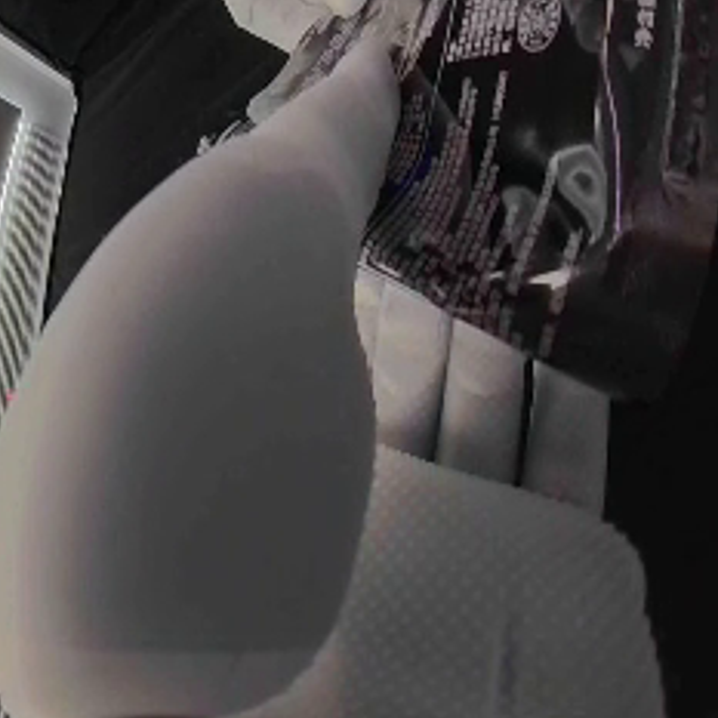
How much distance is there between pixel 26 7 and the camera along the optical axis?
0.869m

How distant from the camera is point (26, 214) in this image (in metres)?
1.019

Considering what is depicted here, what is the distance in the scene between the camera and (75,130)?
1.150 m

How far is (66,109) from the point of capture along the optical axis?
1.150 meters

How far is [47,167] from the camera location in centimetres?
108.7

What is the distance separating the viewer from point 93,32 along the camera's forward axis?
1.058 m

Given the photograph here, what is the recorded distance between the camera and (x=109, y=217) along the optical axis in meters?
0.969

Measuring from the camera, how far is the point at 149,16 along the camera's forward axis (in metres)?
0.995

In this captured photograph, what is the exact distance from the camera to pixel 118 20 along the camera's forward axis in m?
1.019
